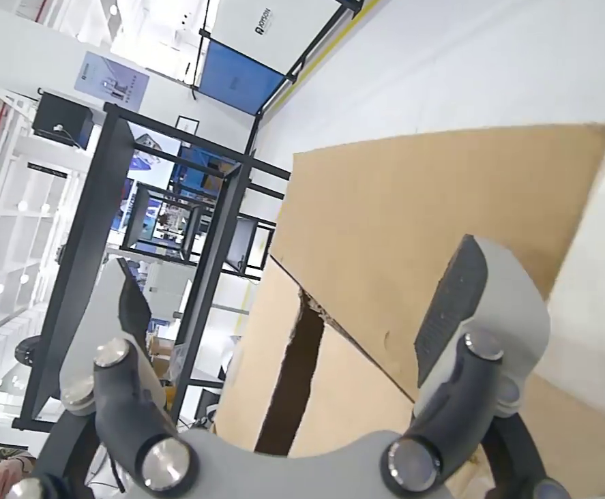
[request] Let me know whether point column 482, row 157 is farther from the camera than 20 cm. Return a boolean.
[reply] false
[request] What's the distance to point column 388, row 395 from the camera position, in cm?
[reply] about 16.1 cm
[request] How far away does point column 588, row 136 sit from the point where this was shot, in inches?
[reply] about 3.7 in
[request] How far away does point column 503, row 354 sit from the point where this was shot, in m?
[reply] about 0.079 m
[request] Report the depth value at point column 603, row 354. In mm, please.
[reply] about 215 mm
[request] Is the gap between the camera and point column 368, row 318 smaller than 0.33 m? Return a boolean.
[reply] true
